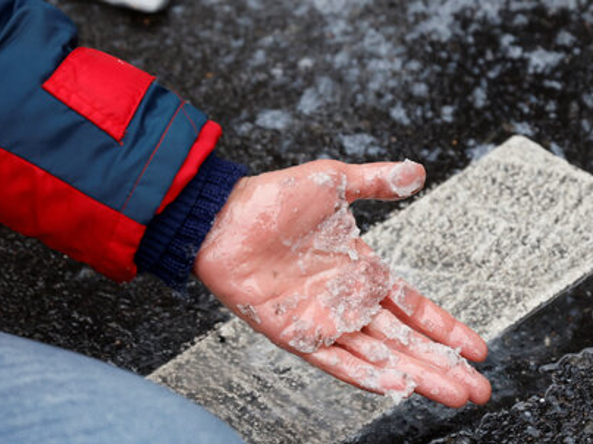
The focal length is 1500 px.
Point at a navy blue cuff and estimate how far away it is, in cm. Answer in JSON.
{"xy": [187, 223], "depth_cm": 89.2}
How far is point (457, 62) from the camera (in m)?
1.294
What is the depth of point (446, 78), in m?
1.279
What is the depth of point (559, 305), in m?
1.073
